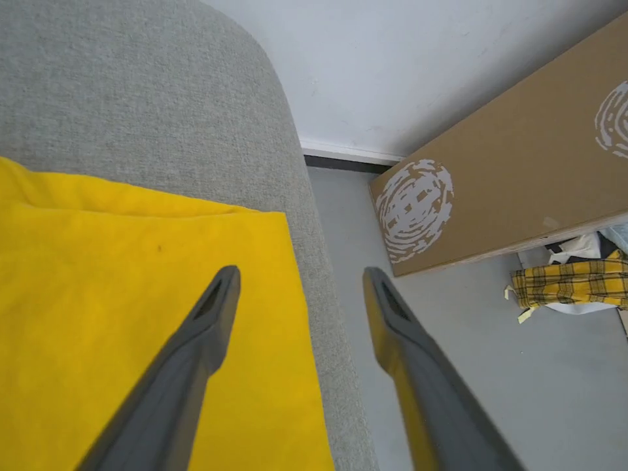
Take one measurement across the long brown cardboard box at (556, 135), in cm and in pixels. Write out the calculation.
True size ≈ 25.4 cm
Opposite edges: (538, 70), (583, 232)
Size in the image = √((583 - 538)² + (232 - 70)²) = 168 px
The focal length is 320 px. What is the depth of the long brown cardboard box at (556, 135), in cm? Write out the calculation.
Depth = focal length × true size / size in the image = 320 × 25.4 / 168 = 48.4 cm
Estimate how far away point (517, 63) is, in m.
0.532
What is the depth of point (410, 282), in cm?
76.7
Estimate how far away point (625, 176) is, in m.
0.405
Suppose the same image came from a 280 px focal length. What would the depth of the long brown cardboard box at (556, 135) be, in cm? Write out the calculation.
Depth = focal length × true size / size in the image = 280 × 25.4 / 168 = 42.3 cm
